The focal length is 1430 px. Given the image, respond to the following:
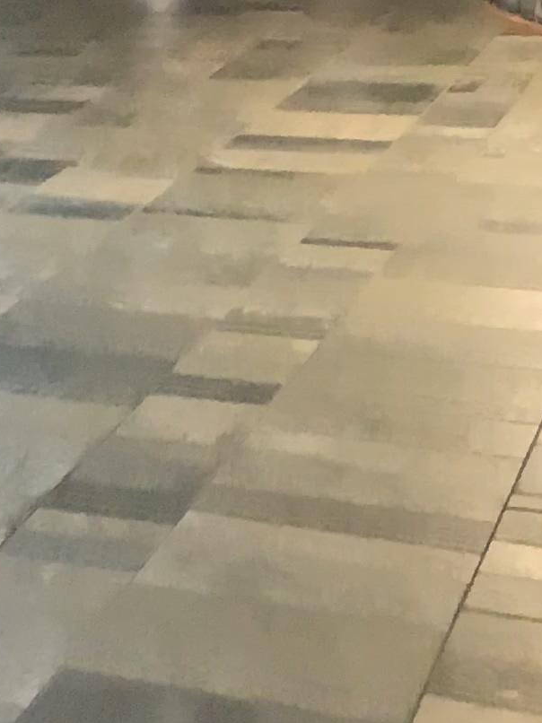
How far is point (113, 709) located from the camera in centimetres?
230

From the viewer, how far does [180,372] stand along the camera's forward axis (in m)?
3.38

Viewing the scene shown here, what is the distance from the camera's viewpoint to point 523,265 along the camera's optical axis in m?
3.82

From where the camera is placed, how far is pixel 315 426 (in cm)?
310

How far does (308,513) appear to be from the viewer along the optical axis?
9.14 feet

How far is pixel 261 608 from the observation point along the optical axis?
252 cm

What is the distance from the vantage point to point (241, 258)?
401cm

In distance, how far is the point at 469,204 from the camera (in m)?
4.27

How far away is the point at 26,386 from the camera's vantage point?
133 inches

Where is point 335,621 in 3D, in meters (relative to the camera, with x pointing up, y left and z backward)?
(-0.45, -0.11, -2.47)
